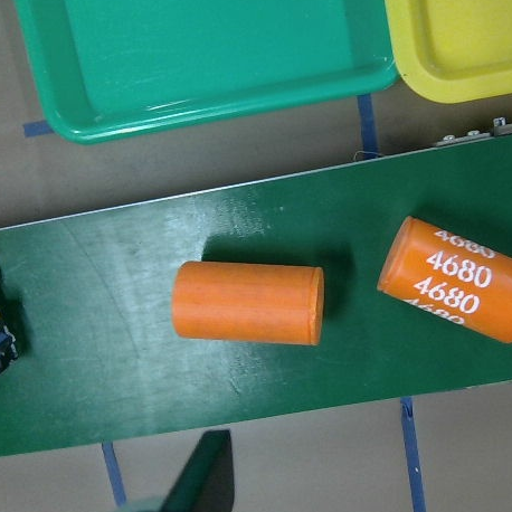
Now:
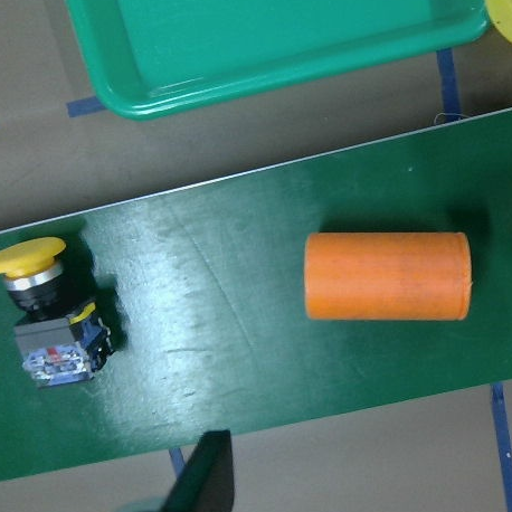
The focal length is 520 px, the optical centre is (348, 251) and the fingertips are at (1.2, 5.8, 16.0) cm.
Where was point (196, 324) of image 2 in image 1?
[92, 337]
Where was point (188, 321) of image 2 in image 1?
[85, 333]
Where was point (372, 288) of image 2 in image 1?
[230, 314]
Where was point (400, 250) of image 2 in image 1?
[257, 281]
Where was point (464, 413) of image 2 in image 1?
[374, 428]
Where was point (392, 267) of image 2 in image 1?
[249, 296]
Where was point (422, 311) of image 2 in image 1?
[275, 336]
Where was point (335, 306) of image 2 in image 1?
[198, 328]
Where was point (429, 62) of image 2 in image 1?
[351, 105]
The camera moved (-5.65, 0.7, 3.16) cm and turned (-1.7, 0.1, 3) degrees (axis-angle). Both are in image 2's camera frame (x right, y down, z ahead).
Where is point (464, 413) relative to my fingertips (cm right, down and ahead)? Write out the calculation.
Match in image 1: (374, 428)
Lens distortion: small
With the camera's turn undone = (374, 428) rotated by (1.7, -0.1, -3) degrees = (382, 409)
Disparity in x = 382 − 464 = -82 px
Pixels from centre = 382 − 348 = 34 px
Depth = (focal length × move right − pixels from centre × move ahead) / disparity = (520 × (-5.65) − 34 × 3.16) / (-82) = (-2938 − 107.44) / (-82) = -3045.44 / (-82) = 37.1 cm
Right of the camera = (x − centre x) × depth / focal length = (464 − 348) × 37.1 / 520 = 8.3 cm
Down from the camera = (y − centre y) × depth / focal length = (413 − 251) × 37.1 / 520 = 11.6 cm
From the fingertips = (right, down, depth) − fingertips = (8.3, 11.6, 37.1) − (1.2, 5.8, 16.0) = (7.1, 5.8, 21.1) cm
Is that point where the fingertips would close? no
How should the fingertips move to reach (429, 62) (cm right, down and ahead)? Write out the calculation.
Match in image 1: (351, 105)
Lens distortion: small
With the camera's turn undone = (351, 105) rotated by (1.7, -0.1, -3) degrees = (342, 88)
Disparity in x = 342 − 429 = -87 px
Pixels from centre = 342 − 348 = -6 px
Depth = (focal length × move right − pixels from centre × move ahead) / disparity = (520 × (-5.65) − (-6) × 3.16) / (-87) = (-2938 − (-18.96)) / (-87) = -2919.04 / (-87) = 33.6 cm
Right of the camera = (x − centre x) × depth / focal length = (429 − 348) × 33.6 / 520 = 5.2 cm
Down from the camera = (y − centre y) × depth / focal length = (62 − 251) × 33.6 / 520 = -12.2 cm
From the fingertips = (right, down, depth) − fingertips = (5.2, -12.2, 33.6) − (1.2, 5.8, 16.0) = (4.0, -18.0, 17.6) cm
Is that point where the fingertips would close? no
